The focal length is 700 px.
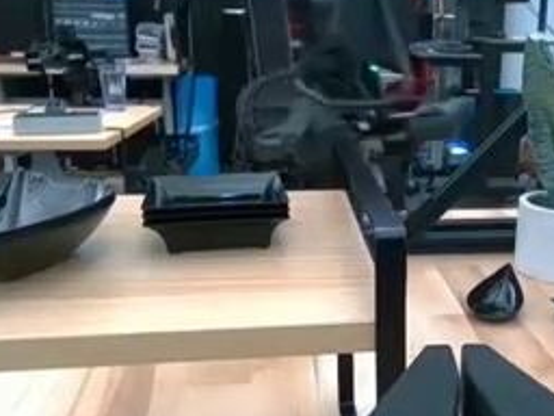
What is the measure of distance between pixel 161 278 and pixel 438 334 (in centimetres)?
33.4

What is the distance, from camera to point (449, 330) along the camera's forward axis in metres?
0.572

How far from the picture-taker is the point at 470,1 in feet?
11.511

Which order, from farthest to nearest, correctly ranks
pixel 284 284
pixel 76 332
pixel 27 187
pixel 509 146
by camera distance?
pixel 509 146 > pixel 27 187 > pixel 284 284 > pixel 76 332

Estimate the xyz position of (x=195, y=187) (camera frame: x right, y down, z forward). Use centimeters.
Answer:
(-3.5, -0.9, 33.3)

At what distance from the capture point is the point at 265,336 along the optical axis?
24.5 cm

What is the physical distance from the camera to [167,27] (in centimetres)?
378.1

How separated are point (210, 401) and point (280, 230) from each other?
199 millimetres

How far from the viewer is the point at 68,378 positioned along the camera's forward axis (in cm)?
54.0

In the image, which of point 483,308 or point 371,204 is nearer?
point 371,204

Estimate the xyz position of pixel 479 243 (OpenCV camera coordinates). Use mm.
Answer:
(224, 39, 753)

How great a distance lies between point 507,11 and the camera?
345.4 cm

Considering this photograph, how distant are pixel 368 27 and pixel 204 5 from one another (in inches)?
134.85

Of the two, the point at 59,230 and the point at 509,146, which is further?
the point at 509,146

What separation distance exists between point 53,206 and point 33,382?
270 millimetres

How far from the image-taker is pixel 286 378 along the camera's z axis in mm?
521

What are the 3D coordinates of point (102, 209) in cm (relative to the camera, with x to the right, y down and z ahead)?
(-7.3, 0.1, 32.1)

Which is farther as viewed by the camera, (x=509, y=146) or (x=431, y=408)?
(x=509, y=146)

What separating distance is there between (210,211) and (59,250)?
63mm

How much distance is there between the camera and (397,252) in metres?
0.229

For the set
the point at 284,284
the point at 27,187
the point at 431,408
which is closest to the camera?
the point at 431,408

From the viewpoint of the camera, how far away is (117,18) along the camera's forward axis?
13.174ft

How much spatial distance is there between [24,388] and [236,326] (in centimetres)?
33.9
